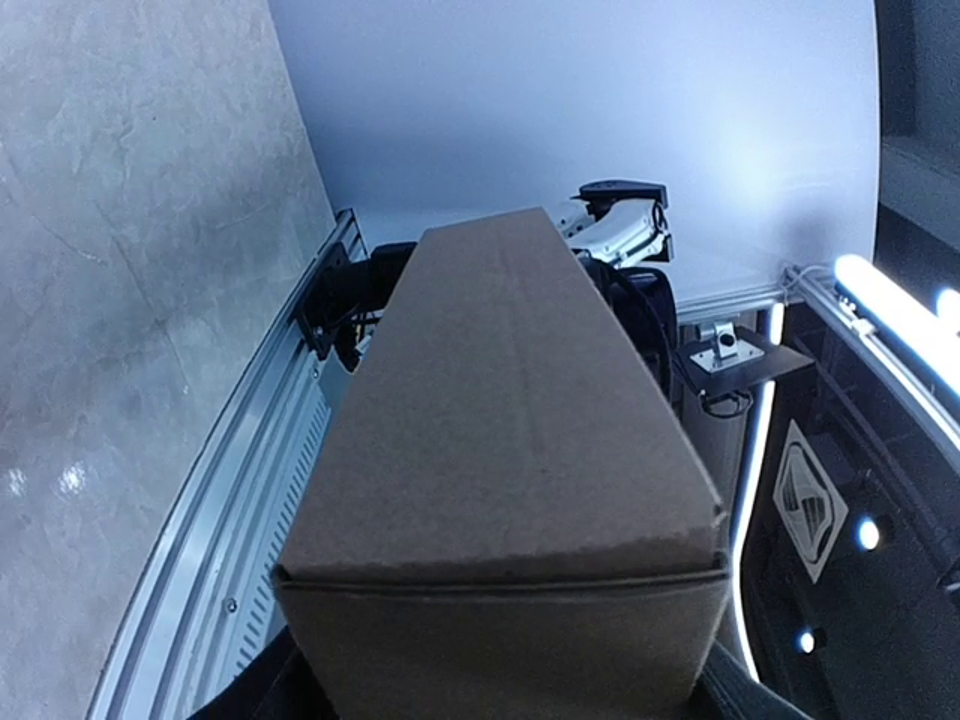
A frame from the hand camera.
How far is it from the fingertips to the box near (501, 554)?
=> 51 millimetres.
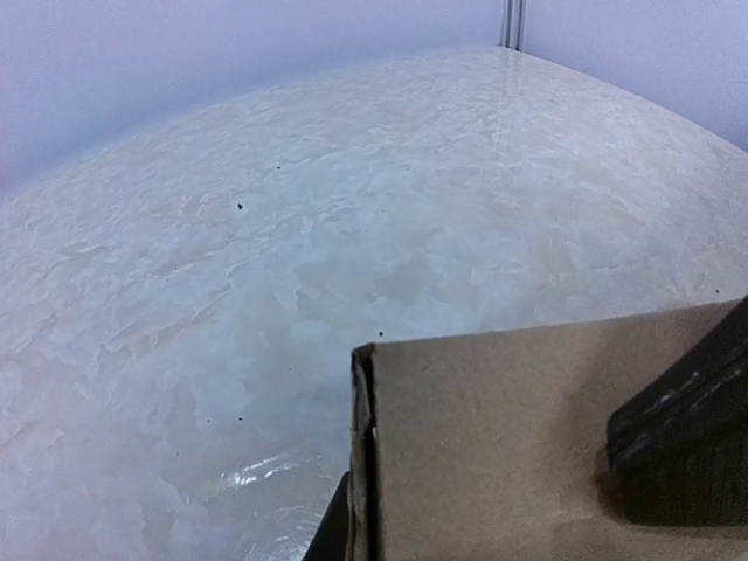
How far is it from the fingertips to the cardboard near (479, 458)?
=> 48 millimetres.
